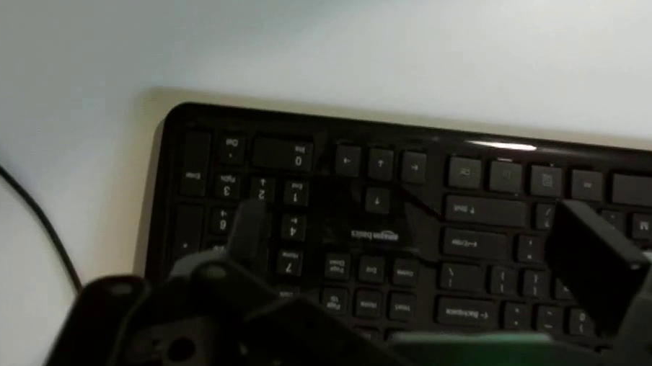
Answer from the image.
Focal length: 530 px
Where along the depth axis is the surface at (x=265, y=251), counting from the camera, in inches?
11.3
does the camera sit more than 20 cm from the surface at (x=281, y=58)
yes
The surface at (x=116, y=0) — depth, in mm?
293
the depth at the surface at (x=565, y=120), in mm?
321
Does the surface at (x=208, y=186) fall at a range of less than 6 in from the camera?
no
